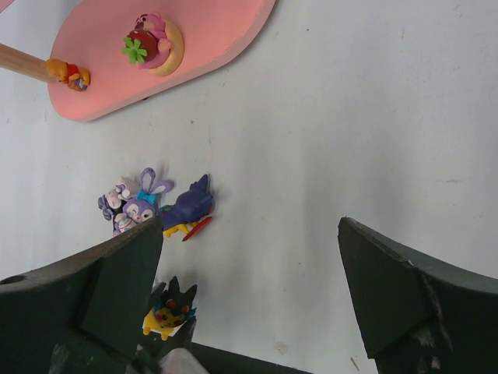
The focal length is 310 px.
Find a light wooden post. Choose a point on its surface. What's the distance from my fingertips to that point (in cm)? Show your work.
Where the fingertips would meet: at (250, 223), depth: about 14.9 cm
Light wooden post: at (14, 60), depth: about 40.9 cm
Ahead = object depth - fingertip depth = 40.9 - 14.9 = 26.0 cm
Right of the fingertips: about -32.2 cm
Down from the fingertips: about -19.2 cm
Distance = sqrt(ahead^2 + right^2 + down^2) = sqrt(26.0^2 + (-32.2)^2 + (-19.2)^2) = 45.6 cm
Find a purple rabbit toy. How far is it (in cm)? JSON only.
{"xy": [141, 208], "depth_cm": 34.9}
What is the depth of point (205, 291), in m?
0.329
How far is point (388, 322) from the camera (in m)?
0.095
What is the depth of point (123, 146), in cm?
41.2
